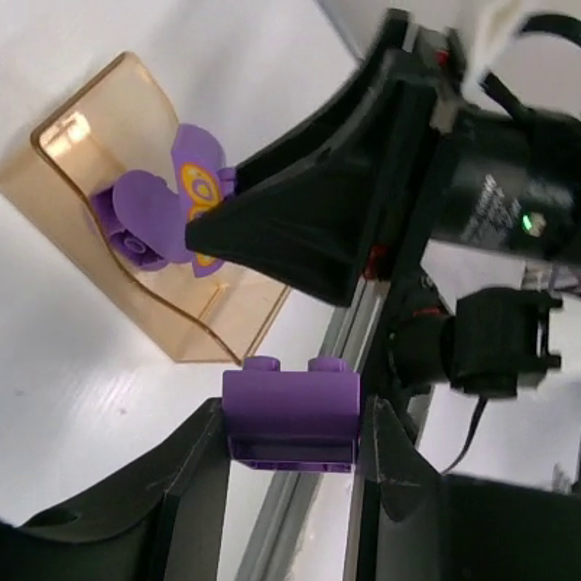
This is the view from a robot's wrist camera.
### Looking at this photo, what's the depth of the purple lego @ (292, 419)? In millimeters, please. A rough figure will do.
132 millimeters

### In the real world, how wide is the purple lego @ (292, 419)? In millimeters, please. A rough figure will do.
31 millimeters

